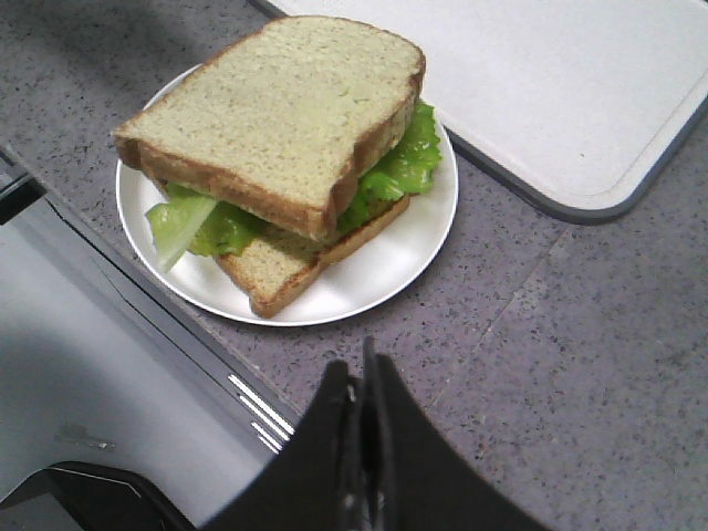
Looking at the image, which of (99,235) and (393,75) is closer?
(393,75)

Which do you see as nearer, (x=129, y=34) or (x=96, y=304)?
(x=129, y=34)

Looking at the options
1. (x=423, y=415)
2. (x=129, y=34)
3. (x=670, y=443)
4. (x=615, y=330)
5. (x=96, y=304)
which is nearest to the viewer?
(x=423, y=415)

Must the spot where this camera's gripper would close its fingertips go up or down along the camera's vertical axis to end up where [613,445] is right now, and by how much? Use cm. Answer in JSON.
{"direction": "down", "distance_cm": 6.0}

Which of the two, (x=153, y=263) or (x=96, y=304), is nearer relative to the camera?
(x=153, y=263)

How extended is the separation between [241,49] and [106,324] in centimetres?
97.4

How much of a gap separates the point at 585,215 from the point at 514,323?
3.16 inches

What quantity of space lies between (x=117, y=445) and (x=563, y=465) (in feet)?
3.255

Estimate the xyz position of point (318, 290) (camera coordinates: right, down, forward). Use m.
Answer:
(-0.017, 0.019, 0.282)

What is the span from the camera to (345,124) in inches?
9.86

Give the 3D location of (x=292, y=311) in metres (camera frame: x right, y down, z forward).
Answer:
(-0.029, 0.029, 0.270)

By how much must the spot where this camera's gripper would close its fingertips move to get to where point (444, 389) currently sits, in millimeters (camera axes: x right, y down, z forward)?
(43, 35, 152)

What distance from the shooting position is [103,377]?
1.085 m

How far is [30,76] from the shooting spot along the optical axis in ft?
1.121

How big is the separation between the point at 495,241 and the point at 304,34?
15.7cm

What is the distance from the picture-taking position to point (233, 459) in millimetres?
1035

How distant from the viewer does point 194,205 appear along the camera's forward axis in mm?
250

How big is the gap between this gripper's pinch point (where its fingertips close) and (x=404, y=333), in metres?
0.166

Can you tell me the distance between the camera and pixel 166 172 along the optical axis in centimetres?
25.0

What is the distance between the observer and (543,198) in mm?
318

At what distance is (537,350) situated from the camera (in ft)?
0.927

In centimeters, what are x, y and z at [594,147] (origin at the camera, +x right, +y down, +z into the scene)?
(15.1, -6.5, 33.9)

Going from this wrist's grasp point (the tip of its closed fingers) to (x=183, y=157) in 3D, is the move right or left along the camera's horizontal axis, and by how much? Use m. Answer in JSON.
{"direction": "left", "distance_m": 0.077}

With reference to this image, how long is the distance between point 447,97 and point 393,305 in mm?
147

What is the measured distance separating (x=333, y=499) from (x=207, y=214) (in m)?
0.197

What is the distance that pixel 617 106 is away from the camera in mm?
357

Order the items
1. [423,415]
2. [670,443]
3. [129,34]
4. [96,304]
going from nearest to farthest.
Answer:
[423,415] < [670,443] < [129,34] < [96,304]
